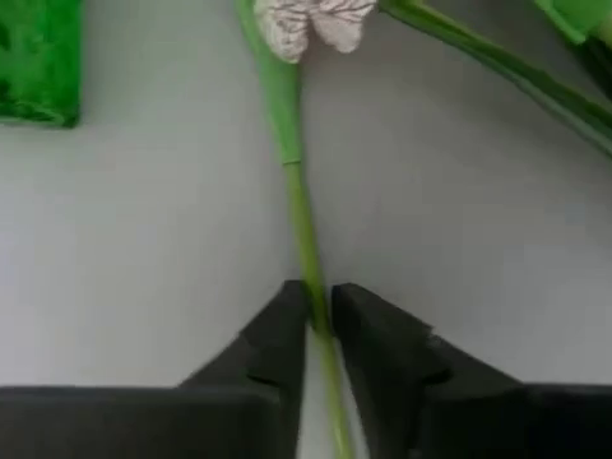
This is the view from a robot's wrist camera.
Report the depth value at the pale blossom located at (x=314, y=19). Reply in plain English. I'd estimate 89 millimeters.
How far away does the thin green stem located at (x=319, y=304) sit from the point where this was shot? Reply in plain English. I'd say 102 millimeters.
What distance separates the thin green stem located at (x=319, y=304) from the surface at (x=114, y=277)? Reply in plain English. ~52 millimeters
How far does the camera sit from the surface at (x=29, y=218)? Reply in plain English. Depth: 101 millimeters.
